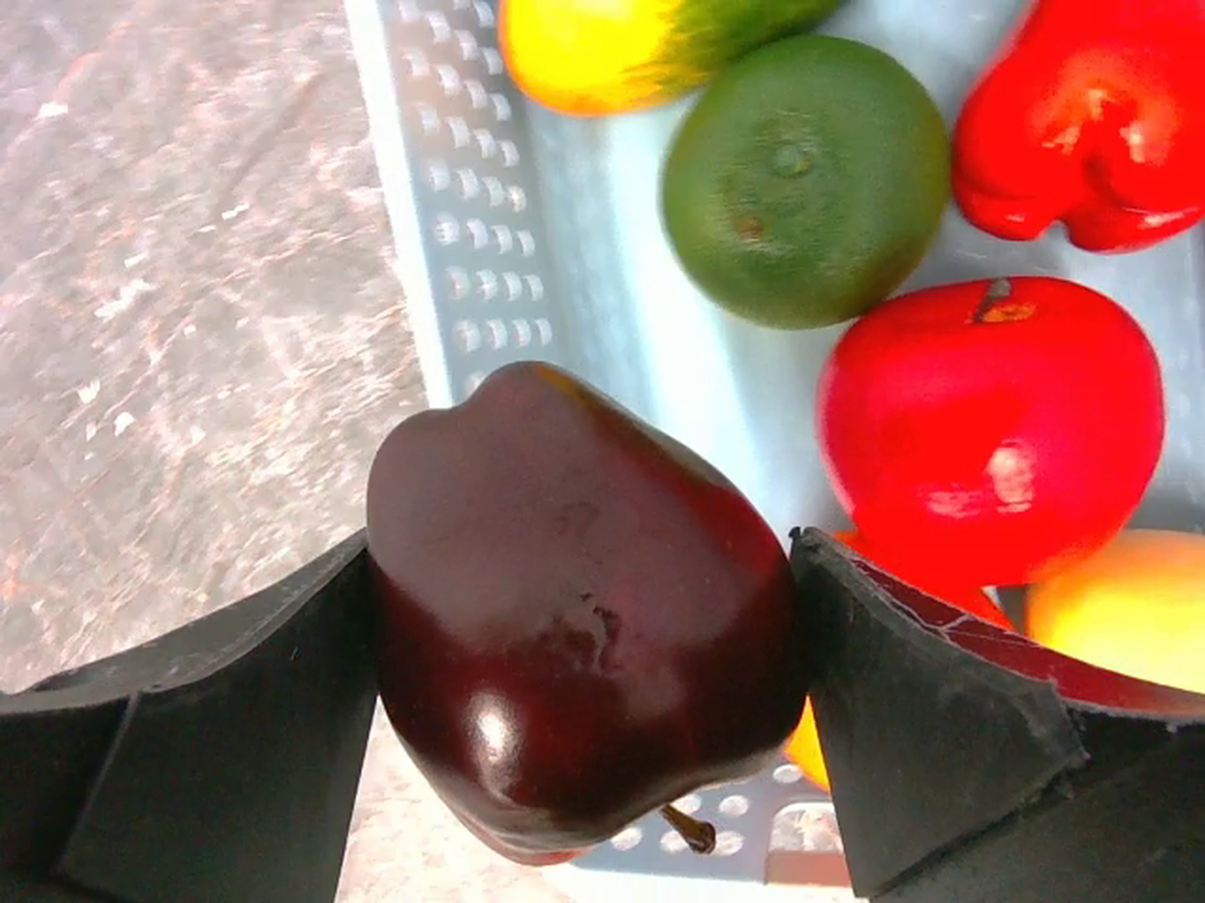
What's the actual width across the green fruit at pixel column 804, row 183 in cm? Return JSON.

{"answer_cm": 7.3}

Need depth of the green fruit at pixel column 804, row 183 from the camera. [cm] Return JSON.

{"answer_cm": 17.7}

